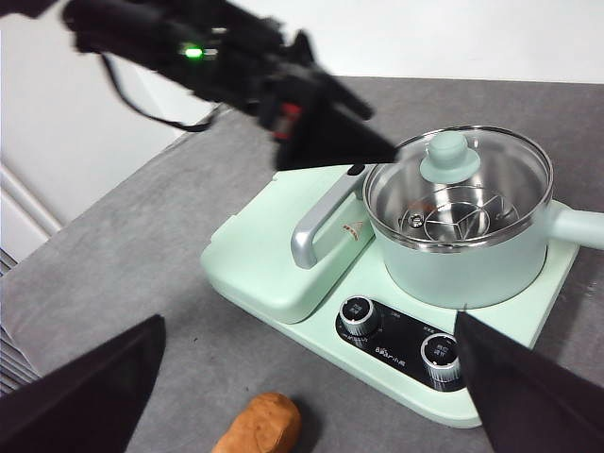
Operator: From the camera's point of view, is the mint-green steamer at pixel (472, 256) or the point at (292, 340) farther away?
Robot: The point at (292, 340)
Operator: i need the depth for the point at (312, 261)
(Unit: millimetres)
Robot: About 432 millimetres
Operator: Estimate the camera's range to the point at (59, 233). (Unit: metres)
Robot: About 0.836 metres
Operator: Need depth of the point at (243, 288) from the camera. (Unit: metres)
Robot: About 0.452 metres
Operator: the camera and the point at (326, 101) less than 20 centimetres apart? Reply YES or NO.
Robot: NO
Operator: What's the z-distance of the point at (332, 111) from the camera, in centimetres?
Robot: About 28.4 centimetres
